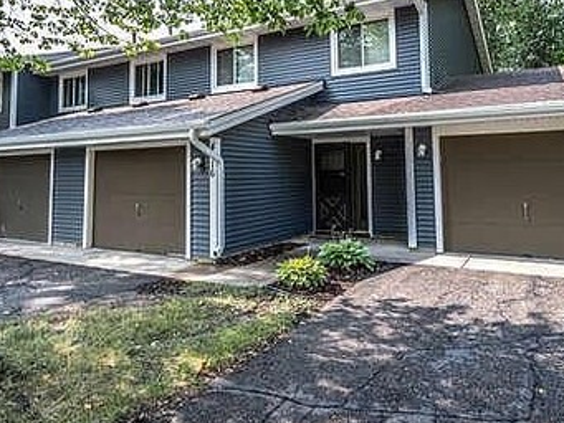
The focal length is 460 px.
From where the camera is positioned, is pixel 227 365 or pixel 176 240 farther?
pixel 176 240

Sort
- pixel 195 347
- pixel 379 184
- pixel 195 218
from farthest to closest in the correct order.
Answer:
pixel 379 184, pixel 195 218, pixel 195 347

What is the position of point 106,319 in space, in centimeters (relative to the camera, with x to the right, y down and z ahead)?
(-196, 118, 535)

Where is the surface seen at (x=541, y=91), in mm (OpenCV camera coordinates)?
(4527, -2111, 7832)

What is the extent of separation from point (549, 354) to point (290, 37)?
8774 mm

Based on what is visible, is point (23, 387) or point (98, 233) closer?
point (23, 387)

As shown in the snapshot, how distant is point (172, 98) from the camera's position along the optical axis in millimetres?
12219

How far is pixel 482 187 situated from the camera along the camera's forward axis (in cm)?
824

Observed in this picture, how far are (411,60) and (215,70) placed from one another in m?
4.90

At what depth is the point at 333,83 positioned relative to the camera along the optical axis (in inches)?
411

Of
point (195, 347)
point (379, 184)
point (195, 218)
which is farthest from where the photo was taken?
point (379, 184)

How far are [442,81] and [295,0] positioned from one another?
695cm

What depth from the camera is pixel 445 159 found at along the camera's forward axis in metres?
8.49

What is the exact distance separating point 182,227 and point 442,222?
4.89 metres

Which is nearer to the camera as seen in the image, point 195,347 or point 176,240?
point 195,347

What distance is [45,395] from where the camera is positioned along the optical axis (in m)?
3.55

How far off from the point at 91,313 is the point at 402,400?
3.83 m

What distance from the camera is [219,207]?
27.4 ft

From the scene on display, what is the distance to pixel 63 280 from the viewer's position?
24.7ft

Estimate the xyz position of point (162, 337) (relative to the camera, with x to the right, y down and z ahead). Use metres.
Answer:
(-1.17, 1.22, 4.73)

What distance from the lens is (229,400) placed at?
3.50 meters

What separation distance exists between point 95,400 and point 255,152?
6354 millimetres

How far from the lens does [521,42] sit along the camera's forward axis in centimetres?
1732
